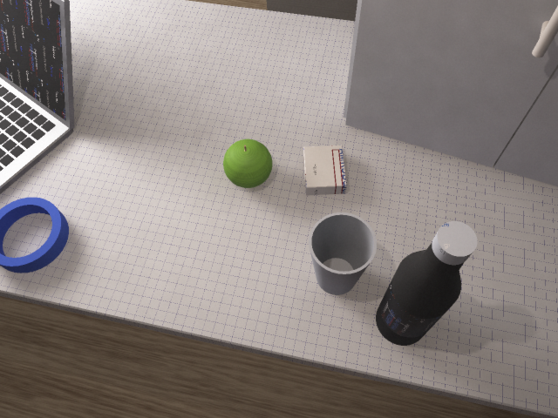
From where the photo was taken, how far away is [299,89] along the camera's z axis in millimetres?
748

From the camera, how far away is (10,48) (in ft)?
2.329

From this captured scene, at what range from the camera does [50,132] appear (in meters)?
0.711

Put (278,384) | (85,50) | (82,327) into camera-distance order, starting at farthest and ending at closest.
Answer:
(82,327)
(278,384)
(85,50)

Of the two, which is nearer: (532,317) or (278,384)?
(532,317)

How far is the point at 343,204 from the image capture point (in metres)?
0.649

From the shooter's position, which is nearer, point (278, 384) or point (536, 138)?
point (536, 138)

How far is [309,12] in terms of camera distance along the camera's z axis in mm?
1911

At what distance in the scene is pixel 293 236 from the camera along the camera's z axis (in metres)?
0.629

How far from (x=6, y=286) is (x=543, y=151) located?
2.290ft

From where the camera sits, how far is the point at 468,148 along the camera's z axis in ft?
2.132

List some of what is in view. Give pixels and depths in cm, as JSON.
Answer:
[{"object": "cup", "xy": [341, 251], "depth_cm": 59.2}, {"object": "bottle", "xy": [425, 285], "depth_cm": 41.7}]

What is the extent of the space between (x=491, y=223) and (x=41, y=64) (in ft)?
2.147

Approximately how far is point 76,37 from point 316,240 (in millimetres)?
579

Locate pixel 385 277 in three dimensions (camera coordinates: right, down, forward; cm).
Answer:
(13.3, 8.5, 59.8)

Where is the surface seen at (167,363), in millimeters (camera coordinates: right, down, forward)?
(-306, 426, 1326)

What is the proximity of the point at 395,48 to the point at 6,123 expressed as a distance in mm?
570

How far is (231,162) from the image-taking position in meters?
0.623
